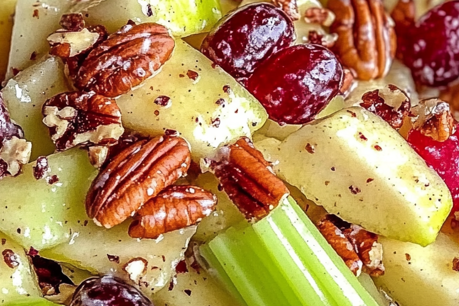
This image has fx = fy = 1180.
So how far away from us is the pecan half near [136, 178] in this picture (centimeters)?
Roughly 23.5 cm.
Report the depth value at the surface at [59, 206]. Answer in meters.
Roughly 0.237 m.
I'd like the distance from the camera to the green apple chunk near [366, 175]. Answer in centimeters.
Roughly 23.8 cm.
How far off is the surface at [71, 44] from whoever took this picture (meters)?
Roughly 0.247 m.
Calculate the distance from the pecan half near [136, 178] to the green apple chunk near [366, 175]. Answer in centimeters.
Roughly 4.6 cm.
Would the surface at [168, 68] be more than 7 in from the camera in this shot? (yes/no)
Yes.
